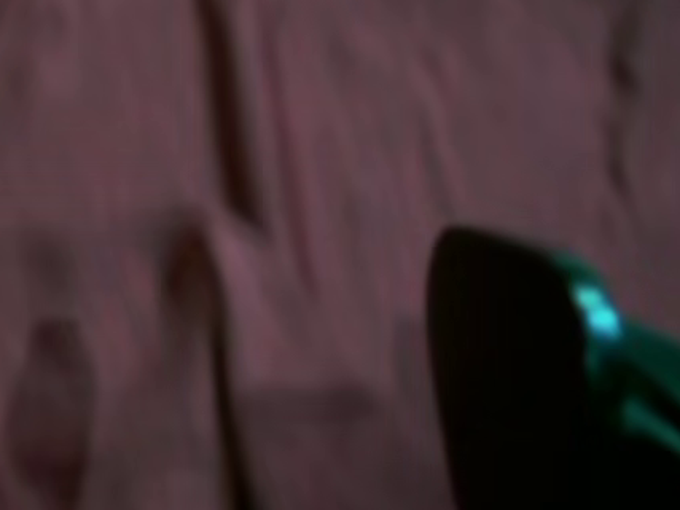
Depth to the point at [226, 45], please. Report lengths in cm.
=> 22.5 cm
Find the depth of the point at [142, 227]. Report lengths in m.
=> 0.199 m
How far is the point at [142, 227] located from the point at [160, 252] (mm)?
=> 7 mm
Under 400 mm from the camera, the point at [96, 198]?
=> Yes
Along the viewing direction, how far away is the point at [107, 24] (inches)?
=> 8.6 in
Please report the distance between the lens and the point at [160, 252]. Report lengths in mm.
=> 198 mm
